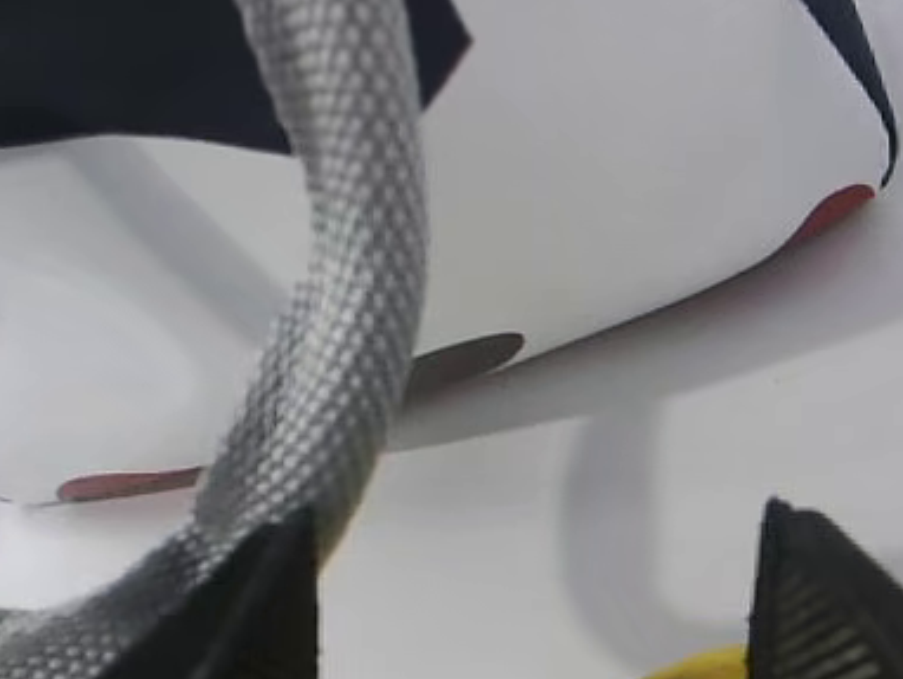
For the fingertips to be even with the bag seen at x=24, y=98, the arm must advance 8.0 centimeters.
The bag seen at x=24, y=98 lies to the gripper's left.
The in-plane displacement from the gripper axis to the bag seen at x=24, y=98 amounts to 7.5 centimeters left and 3.4 centimeters up.
